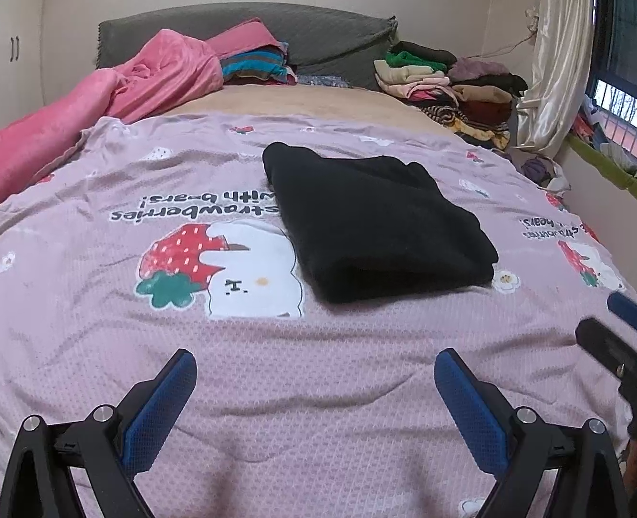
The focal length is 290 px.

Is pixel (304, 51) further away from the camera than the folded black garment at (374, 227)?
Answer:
Yes.
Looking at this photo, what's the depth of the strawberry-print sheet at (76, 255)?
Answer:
Approximately 0.23 meters.
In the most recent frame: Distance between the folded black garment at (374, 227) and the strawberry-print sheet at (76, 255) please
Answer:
Just about 0.30 meters.
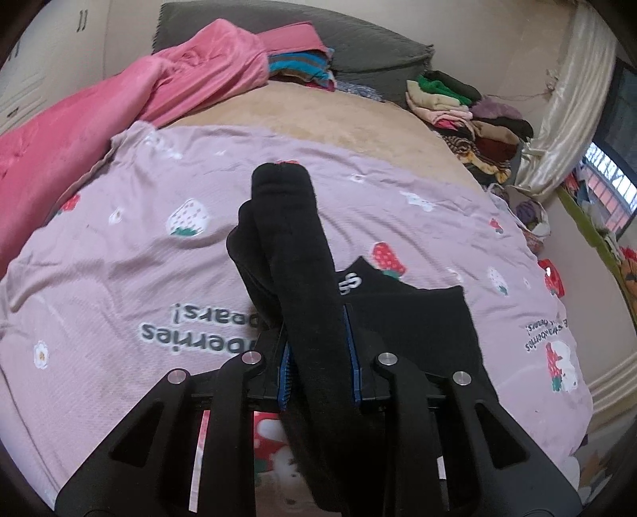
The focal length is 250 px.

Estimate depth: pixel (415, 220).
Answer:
0.45 meters from the camera.
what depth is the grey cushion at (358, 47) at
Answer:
1.30 meters, roughly.
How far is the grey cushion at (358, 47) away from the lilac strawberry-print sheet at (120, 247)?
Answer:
Best guess: 1.90 meters.
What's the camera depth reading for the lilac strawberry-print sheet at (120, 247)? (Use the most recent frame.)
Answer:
The depth is 0.23 meters.
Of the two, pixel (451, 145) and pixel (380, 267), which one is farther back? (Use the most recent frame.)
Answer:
Pixel (451, 145) is farther.
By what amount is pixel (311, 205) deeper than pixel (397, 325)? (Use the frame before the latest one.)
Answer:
Something like 0.05 meters.
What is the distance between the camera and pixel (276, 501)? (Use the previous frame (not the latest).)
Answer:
That's 0.12 meters.
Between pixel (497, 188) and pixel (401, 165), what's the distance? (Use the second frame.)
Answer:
Somewhere around 1.21 meters.
